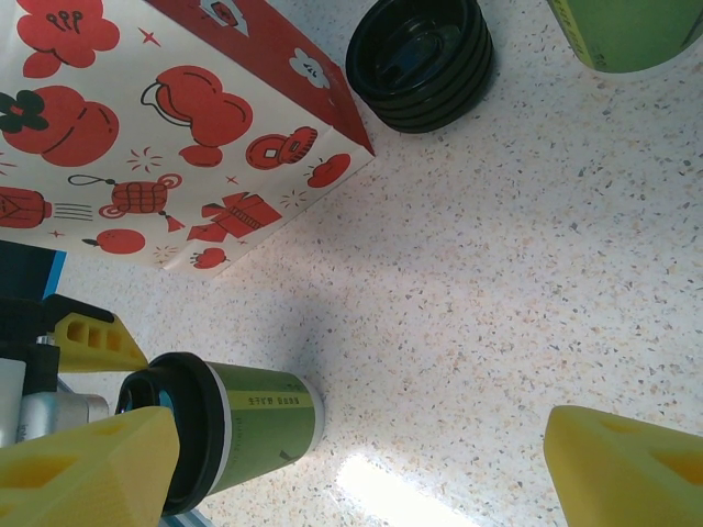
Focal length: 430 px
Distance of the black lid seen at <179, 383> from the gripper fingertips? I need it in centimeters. 16.8 centimeters
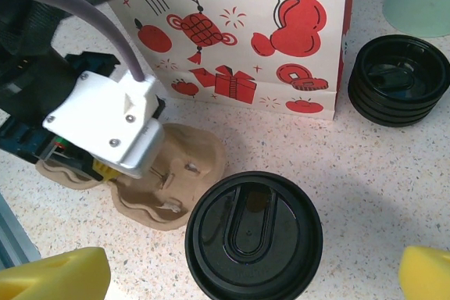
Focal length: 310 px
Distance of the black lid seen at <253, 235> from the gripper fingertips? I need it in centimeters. 9.6 centimeters
